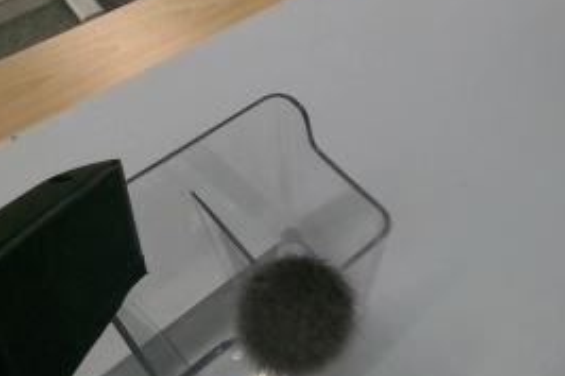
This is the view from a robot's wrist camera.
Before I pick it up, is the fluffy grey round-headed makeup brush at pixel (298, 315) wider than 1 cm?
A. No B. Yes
B.
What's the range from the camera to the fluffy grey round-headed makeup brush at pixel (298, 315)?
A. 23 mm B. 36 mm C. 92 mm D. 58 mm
C.
